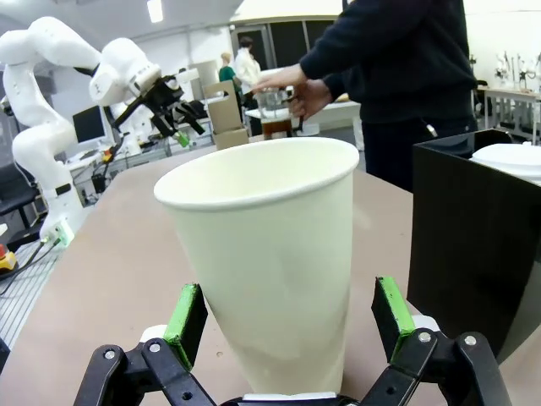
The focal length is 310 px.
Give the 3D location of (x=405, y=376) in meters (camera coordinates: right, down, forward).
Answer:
(0.039, 0.049, 0.075)

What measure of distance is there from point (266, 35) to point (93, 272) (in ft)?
21.637

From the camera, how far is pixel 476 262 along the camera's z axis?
16.5 cm

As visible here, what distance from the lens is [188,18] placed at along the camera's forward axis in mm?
4726

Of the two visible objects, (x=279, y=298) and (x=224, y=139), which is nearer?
(x=279, y=298)

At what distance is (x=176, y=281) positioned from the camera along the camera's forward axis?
34.9 cm

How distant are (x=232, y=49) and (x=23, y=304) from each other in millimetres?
6321

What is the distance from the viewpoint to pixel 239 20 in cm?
541.9

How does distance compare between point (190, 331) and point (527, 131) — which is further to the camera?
point (527, 131)

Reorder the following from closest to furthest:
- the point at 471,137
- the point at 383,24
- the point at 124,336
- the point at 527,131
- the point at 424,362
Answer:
the point at 424,362 → the point at 471,137 → the point at 124,336 → the point at 383,24 → the point at 527,131

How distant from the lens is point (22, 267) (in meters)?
0.705

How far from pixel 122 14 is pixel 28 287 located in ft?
14.328

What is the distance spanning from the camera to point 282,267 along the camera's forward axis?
10.1 cm

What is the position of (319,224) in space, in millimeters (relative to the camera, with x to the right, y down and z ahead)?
(16, 5, 99)

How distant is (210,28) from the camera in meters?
5.530

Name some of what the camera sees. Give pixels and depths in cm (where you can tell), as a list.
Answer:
- carrier (224,114): 80.0 cm
- dark drink (275,127)
- cup (263,245): 9.6 cm

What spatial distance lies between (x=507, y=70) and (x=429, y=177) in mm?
5542

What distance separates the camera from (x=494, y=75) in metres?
3.951
